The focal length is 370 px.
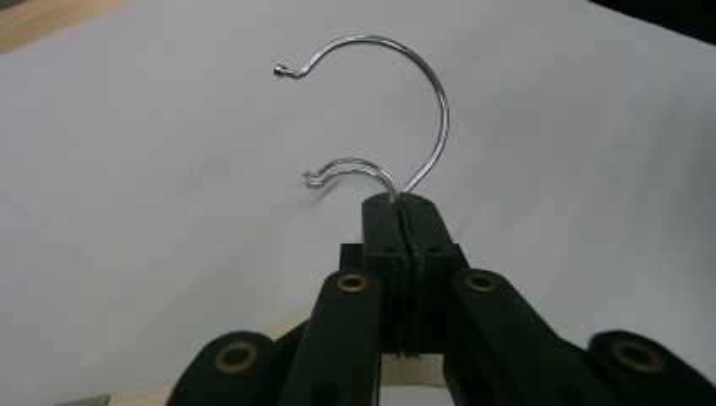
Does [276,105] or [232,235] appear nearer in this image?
[232,235]

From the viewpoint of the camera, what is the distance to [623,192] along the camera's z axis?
22.1cm

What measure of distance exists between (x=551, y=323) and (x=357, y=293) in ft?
0.481

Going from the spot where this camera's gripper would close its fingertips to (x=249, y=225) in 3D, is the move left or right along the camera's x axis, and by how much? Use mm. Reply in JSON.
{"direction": "left", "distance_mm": 67}

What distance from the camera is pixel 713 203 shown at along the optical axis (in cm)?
22.0

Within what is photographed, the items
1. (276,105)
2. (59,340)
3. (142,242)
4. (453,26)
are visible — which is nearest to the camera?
(59,340)

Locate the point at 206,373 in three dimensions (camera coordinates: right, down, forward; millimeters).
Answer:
(-23, 26, 55)

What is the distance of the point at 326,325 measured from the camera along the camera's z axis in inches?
2.39

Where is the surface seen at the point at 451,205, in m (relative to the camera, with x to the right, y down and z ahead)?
(0.054, 0.002, 0.208)

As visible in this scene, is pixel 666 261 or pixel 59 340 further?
pixel 666 261

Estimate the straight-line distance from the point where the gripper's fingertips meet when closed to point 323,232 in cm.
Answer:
8.6

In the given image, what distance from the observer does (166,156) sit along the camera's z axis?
0.212m

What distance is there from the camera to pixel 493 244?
19.6 centimetres

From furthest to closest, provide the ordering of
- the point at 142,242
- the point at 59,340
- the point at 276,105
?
the point at 276,105 > the point at 142,242 > the point at 59,340

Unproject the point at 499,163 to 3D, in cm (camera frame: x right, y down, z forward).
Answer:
(8.9, -2.4, 22.8)

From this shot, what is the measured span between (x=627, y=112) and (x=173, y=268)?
0.312 metres

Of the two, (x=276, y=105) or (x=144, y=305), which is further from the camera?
(x=276, y=105)

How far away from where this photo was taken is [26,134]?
213mm

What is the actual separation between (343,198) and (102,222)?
0.126 m

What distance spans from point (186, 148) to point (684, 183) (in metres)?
0.308

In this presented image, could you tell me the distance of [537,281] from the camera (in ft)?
0.611

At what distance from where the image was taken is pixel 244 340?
62 millimetres

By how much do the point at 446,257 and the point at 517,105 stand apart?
21.7 cm

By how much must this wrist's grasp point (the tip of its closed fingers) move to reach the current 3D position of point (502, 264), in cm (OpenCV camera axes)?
(6.5, 2.6, 7.7)

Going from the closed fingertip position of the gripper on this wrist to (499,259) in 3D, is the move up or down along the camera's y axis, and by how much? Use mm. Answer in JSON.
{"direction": "down", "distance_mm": 24}

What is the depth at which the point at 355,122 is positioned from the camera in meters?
0.238

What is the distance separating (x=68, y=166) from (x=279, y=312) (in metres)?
0.149
